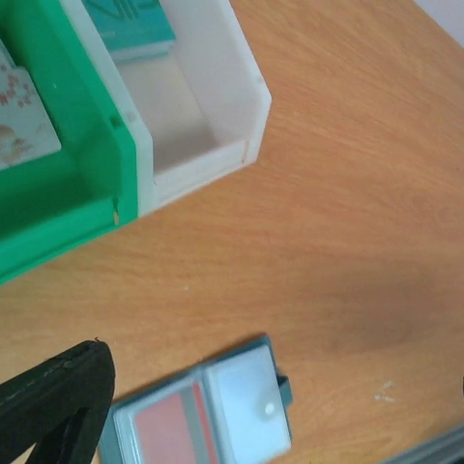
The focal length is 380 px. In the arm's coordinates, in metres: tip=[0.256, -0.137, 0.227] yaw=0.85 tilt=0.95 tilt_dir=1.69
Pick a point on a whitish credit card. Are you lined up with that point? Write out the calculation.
Whitish credit card: at (9, 106)
Going straight down, the gripper lands at: (68, 322)
Offset right in the picture ≈ -0.052 m
Offset up in the picture ≈ 0.132 m
Picture right, in the arm's axes = (cos(yaw), sin(yaw)) = (cos(0.85), sin(0.85)) = (0.660, 0.751)
Picture up, in the arm's axes = (-sin(yaw), cos(yaw)) = (-0.751, 0.660)
Move = offset right × picture right + offset up × picture up = -0.052 × (0.660, 0.751) + 0.132 × (-0.751, 0.660) = (-0.133, 0.048) m
New position = tip + move = (0.256, -0.137) + (-0.133, 0.048) = (0.123, -0.089) m
Distance to move = √((-0.133)² + 0.048²) = 0.141 m
Lined up (within 0.02 m)? 0.141 ≥ 0.02, so no
